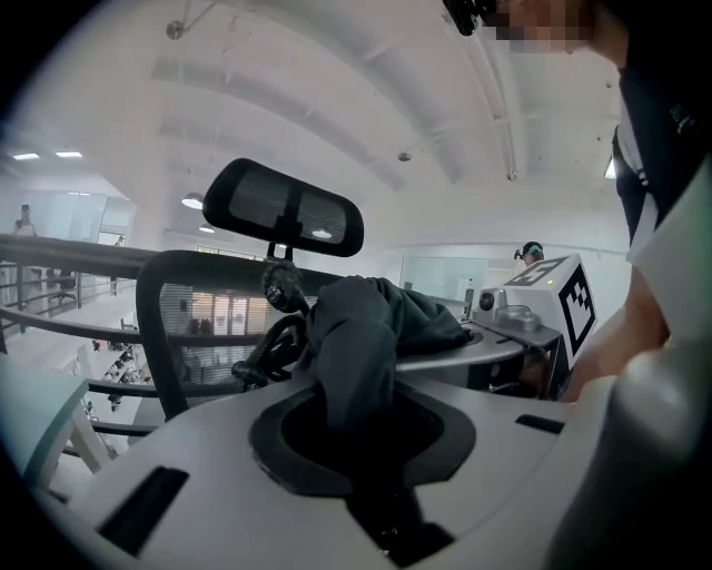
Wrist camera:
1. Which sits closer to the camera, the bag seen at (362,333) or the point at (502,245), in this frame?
bag seen at (362,333)
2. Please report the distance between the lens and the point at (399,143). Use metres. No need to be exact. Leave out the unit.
2.5
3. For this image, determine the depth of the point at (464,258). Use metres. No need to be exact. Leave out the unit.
4.0
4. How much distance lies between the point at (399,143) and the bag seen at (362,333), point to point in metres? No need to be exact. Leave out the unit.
3.7
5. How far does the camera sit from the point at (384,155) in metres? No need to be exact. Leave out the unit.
2.9
